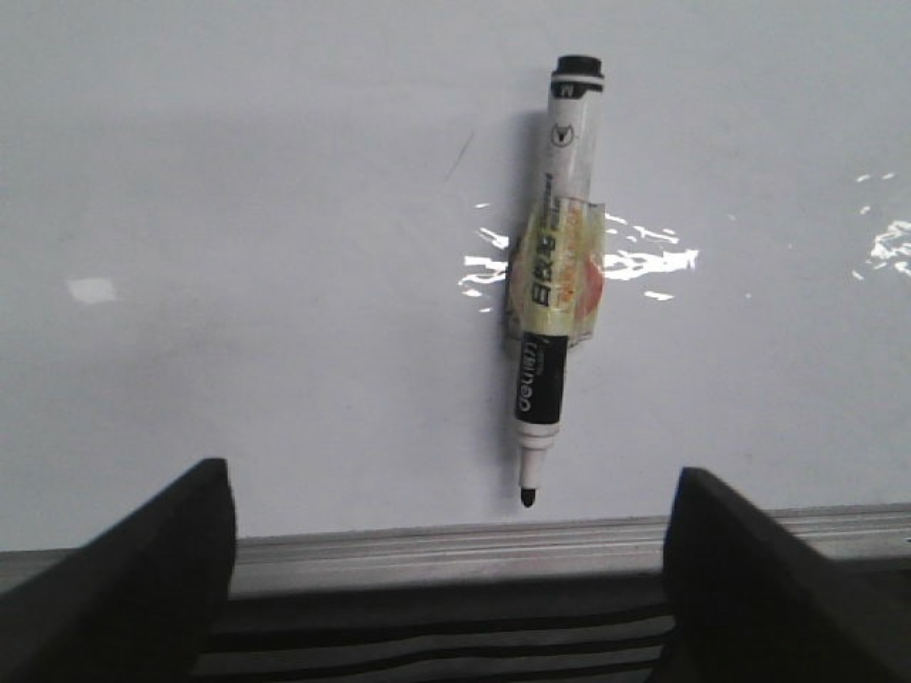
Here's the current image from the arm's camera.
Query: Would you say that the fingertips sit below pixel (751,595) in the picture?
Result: no
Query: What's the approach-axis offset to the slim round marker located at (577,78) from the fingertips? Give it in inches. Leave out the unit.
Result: 4.2
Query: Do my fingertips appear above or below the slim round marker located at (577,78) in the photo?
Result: below
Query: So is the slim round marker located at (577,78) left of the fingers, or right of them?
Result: right
